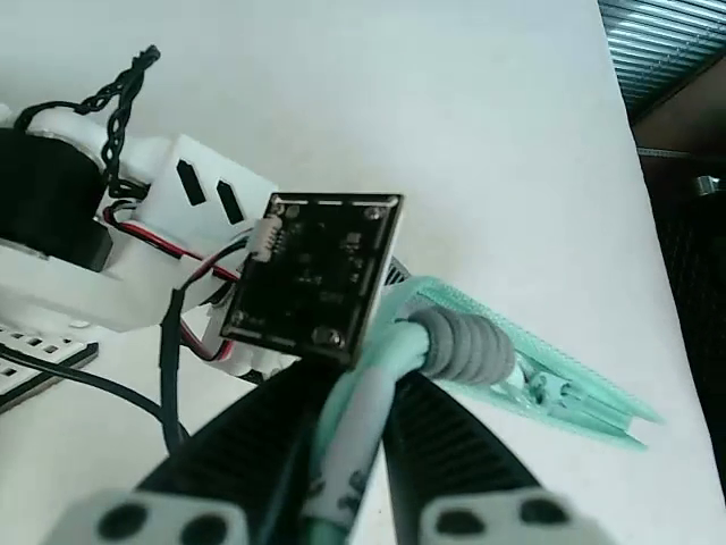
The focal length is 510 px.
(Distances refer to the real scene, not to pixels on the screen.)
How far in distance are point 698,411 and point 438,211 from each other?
322 millimetres

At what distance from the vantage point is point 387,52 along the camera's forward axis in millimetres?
451

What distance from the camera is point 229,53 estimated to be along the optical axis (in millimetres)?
389

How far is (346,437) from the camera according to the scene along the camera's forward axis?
102mm

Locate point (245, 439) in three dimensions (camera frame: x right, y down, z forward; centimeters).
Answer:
(-2.4, 3.1, 9.6)

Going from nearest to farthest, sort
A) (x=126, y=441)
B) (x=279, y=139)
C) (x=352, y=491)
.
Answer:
(x=352, y=491), (x=126, y=441), (x=279, y=139)

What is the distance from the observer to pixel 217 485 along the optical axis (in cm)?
8.4

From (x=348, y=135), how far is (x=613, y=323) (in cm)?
29.6

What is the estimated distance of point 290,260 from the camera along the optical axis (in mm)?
143

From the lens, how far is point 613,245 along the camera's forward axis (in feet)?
1.646

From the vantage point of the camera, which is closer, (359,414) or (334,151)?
(359,414)

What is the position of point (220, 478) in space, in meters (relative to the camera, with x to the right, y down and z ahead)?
(-0.026, 0.034, 0.086)

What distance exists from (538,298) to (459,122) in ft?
0.567

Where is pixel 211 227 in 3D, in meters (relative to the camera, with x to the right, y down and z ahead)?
(-0.062, -0.017, 0.194)

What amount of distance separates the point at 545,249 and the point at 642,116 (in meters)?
0.888

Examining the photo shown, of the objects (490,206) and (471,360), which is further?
(490,206)

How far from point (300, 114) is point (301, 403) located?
1.089 ft

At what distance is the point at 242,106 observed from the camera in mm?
383

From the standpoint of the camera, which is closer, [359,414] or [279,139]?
[359,414]

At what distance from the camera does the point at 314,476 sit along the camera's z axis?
9.9cm

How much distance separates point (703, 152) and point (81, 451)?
1391 millimetres

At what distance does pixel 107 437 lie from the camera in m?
0.296

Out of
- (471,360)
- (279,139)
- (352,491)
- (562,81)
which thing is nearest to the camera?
(352,491)
